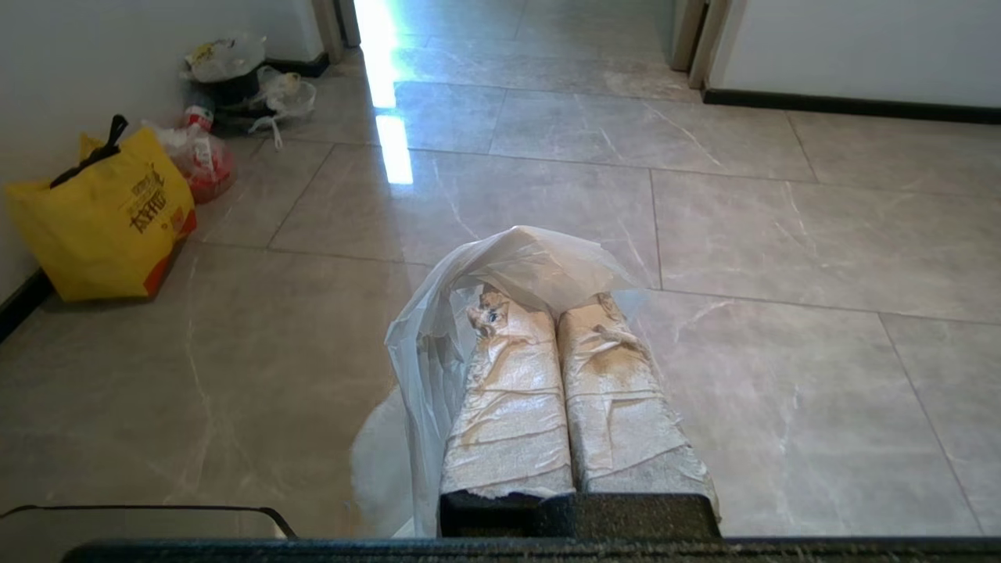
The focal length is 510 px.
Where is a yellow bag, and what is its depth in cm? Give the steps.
Location: (102, 224)
Edge pixels: (77, 167), (156, 289)
Span in pixels = √((156 - 77)² + (289 - 167)²) = 145 px
True span ≈ 24.6 cm
Depth = focal length · true span / span in pixels = 510 · 24.6 / 145 = 86.5 cm
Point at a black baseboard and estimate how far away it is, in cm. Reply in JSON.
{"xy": [933, 112], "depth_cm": 142.9}
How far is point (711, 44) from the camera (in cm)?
146.0
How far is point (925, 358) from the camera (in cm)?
89.7
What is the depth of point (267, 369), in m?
0.87
